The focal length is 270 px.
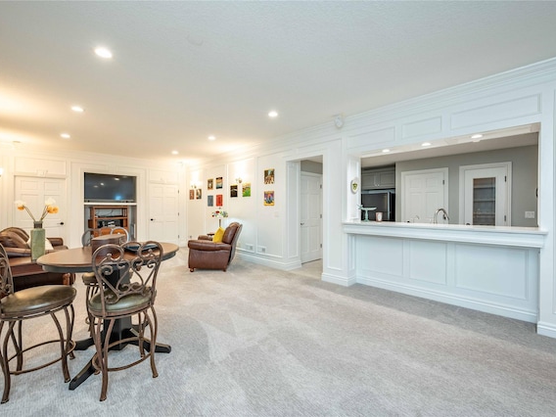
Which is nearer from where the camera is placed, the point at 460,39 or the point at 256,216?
the point at 460,39

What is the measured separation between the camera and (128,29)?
82.2 inches

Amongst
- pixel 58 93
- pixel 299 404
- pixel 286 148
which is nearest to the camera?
pixel 299 404

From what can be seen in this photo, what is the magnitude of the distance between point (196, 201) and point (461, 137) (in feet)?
22.0

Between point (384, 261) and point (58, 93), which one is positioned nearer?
point (58, 93)

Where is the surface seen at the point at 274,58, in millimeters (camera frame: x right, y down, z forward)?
(-37, -1438, 2566)

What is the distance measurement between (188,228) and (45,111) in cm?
517

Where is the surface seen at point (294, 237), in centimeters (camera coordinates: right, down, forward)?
(32, 59, 550)

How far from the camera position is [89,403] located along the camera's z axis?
1.70 metres

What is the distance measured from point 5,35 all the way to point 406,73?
3703 millimetres

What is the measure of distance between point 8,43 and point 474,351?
485 cm

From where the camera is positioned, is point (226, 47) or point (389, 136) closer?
point (226, 47)

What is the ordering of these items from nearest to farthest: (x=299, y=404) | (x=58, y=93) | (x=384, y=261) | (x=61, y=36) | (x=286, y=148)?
(x=299, y=404) → (x=61, y=36) → (x=58, y=93) → (x=384, y=261) → (x=286, y=148)

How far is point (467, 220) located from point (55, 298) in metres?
6.65

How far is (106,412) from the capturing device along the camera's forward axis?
5.33ft

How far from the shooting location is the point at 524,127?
298cm

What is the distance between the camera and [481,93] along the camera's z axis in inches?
124

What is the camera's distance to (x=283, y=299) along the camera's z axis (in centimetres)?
368

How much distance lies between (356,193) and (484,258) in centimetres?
189

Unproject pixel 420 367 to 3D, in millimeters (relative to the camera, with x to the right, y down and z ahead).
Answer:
(1124, 1259, 2170)

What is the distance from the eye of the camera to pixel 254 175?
5.99 m

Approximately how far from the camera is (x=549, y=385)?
200 cm

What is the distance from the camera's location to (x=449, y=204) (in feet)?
19.2
